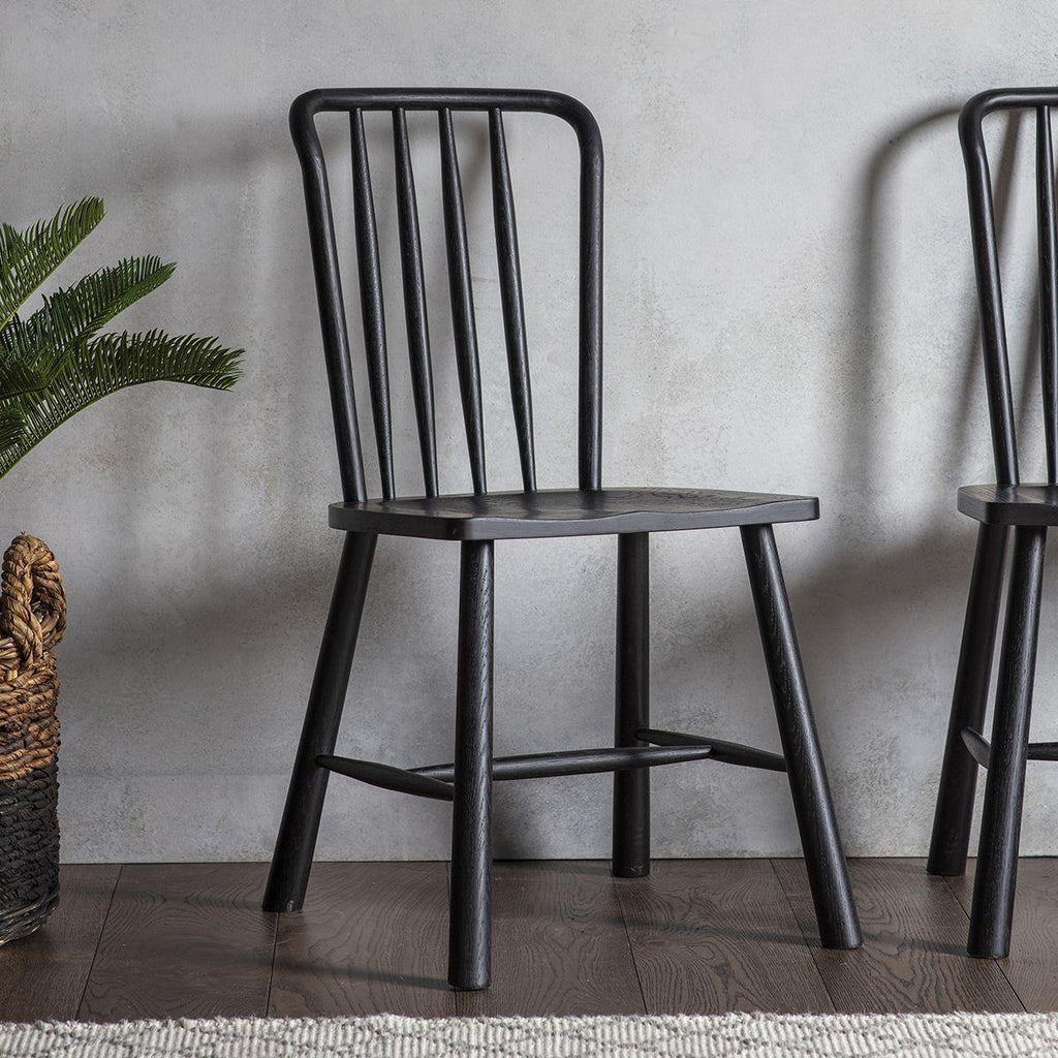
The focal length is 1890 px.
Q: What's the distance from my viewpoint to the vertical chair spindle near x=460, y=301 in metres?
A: Around 2.02 meters
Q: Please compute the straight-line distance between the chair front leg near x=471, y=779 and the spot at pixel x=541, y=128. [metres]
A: Around 0.76 meters
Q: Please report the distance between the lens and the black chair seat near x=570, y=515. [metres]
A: Around 1.76 meters
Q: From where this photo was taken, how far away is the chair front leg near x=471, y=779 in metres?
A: Around 1.76 meters
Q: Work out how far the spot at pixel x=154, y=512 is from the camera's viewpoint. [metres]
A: Around 2.11 meters
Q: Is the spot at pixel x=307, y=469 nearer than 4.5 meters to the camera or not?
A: Yes
